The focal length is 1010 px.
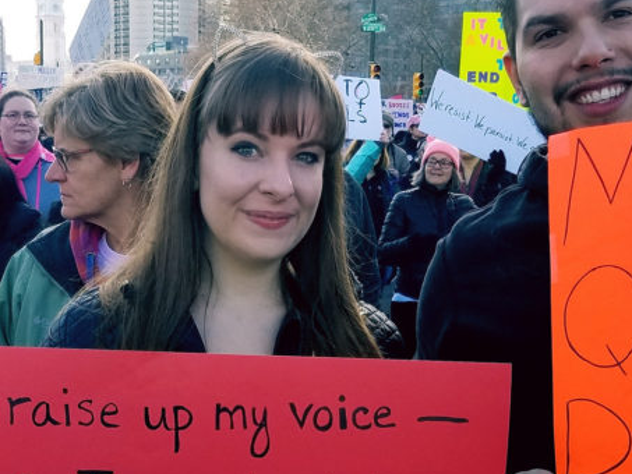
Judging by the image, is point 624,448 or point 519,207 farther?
point 519,207

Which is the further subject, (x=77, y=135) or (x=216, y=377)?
(x=77, y=135)

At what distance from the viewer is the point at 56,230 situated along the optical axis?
2700 millimetres

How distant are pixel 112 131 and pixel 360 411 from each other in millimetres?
1580

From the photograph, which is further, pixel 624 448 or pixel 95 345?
pixel 95 345

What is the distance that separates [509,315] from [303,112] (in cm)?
43

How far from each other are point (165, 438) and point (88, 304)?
0.35 m

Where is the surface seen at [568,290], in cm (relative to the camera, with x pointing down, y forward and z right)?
(7, 134, 33)

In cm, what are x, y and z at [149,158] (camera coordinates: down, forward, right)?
(-21, 273, -45)

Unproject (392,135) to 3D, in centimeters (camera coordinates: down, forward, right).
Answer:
(-165, 1725, 127)

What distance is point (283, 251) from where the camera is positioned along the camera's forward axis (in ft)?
5.11

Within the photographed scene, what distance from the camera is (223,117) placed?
155 centimetres

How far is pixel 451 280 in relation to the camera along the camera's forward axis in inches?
61.3

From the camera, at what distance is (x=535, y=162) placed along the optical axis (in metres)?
1.57

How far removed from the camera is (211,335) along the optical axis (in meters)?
1.54

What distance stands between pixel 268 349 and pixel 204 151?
323mm

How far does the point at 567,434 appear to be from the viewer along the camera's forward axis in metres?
1.30

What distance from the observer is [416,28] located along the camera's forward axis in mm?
56543

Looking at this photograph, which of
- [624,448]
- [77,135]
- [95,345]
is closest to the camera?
[624,448]

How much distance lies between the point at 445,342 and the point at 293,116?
413mm

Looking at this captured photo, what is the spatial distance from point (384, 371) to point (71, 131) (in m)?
1.66

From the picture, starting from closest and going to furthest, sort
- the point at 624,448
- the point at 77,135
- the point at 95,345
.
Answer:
1. the point at 624,448
2. the point at 95,345
3. the point at 77,135

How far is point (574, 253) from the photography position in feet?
4.43
